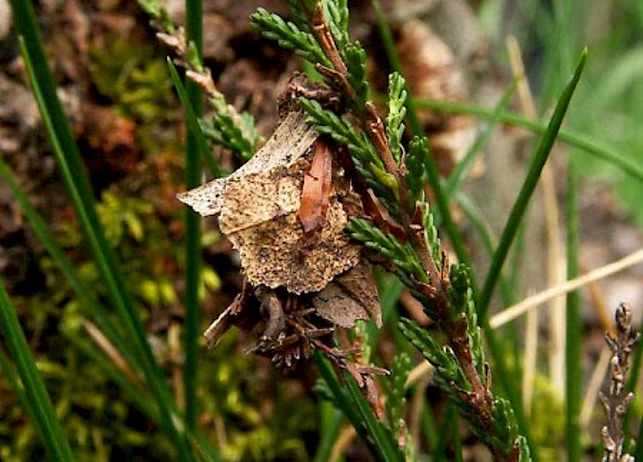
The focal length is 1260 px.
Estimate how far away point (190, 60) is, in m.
0.155
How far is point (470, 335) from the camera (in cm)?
13.3
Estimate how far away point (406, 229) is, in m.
0.130
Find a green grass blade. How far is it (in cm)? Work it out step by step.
Pixel: (527, 189)
Edges: (479, 315), (585, 52)
Apparent size = √((585 − 479)² + (315 − 52)²) = 284 px
True size ≈ 3.4 cm
Distance from the camera = focal length × true size / apparent size = 1260 × 3.4 / 284 = 15.1 cm
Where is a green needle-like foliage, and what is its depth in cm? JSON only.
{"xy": [396, 113], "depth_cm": 13.1}
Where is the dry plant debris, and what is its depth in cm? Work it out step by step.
Pixel: (292, 248)
Edges: (283, 119), (309, 356)
Apparent size = √((309 − 283)² + (356 − 119)²) = 238 px
True size ≈ 2.4 cm
Distance from the camera = focal length × true size / apparent size = 1260 × 2.4 / 238 = 12.7 cm
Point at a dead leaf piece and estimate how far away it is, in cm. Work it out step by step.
Pixel: (277, 216)
Edges: (256, 155), (315, 291)
Apparent size = √((315 − 256)² + (291 − 155)²) = 148 px
True size ≈ 1.5 cm
Distance from the camera = focal length × true size / apparent size = 1260 × 1.5 / 148 = 12.8 cm
